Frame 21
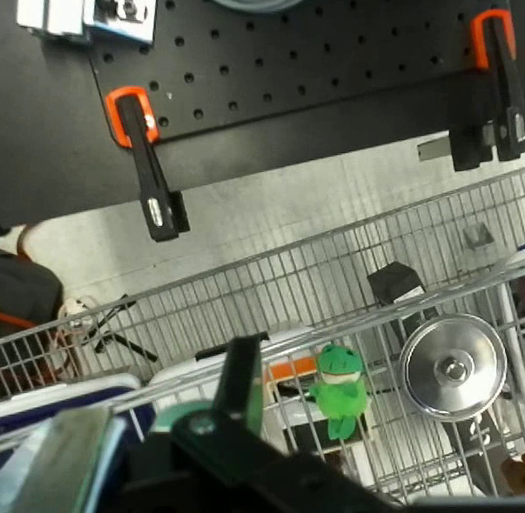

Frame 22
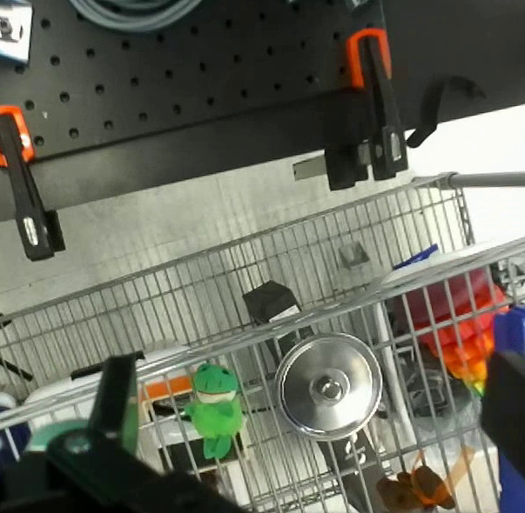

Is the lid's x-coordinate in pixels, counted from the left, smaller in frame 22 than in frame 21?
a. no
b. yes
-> b. yes
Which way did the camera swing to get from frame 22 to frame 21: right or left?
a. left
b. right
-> a. left
